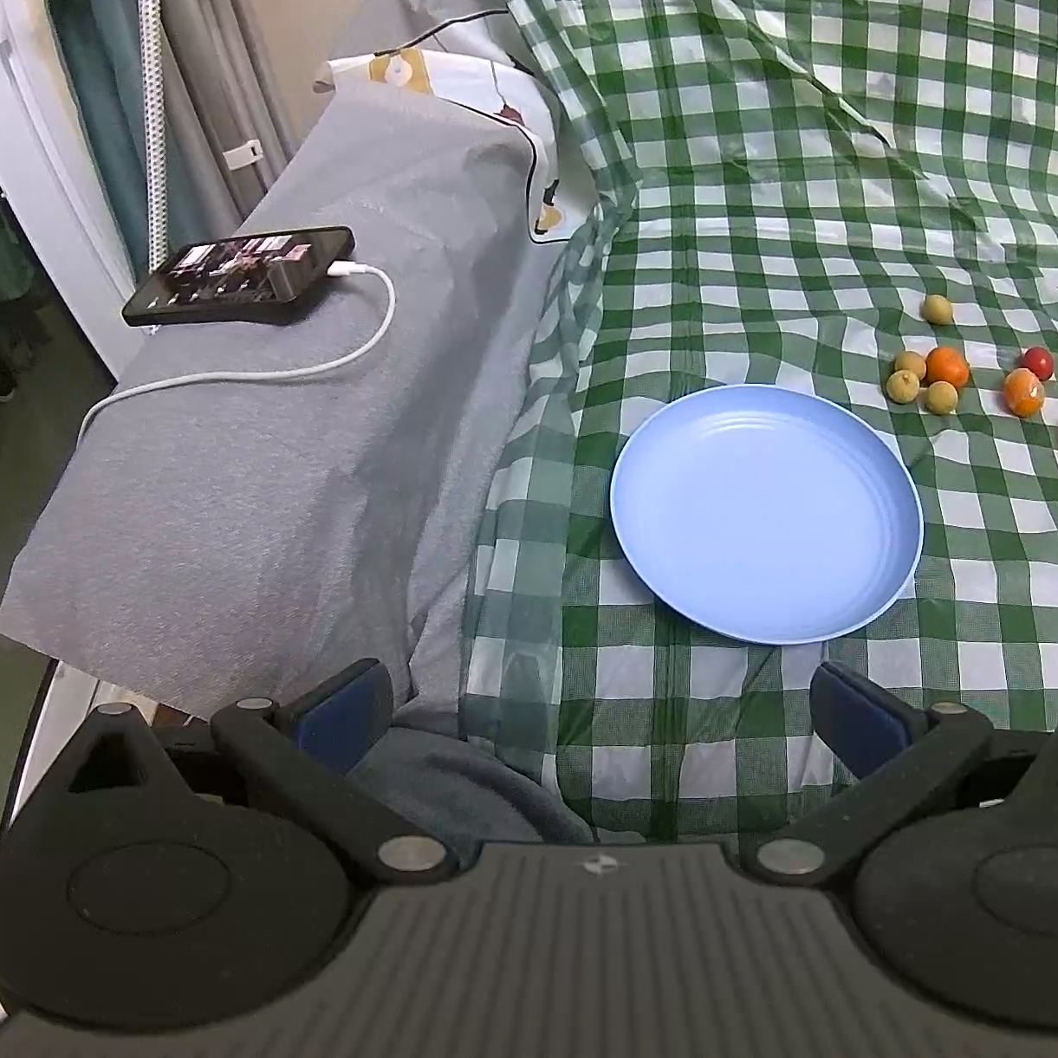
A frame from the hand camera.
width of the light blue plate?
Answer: Around 197mm
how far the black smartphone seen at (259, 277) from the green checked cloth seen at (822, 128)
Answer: Around 564mm
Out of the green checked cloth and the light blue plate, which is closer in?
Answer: The light blue plate
